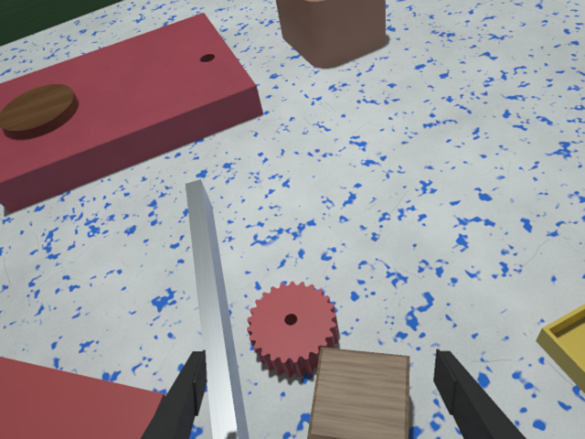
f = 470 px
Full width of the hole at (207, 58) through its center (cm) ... 1
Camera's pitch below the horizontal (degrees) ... 48
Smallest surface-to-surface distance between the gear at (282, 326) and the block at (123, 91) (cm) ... 14
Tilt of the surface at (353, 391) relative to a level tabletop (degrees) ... 0
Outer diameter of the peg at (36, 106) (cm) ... 5
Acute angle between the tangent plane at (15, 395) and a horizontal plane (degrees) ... 0
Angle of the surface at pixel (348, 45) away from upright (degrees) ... 0
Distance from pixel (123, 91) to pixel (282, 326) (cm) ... 21
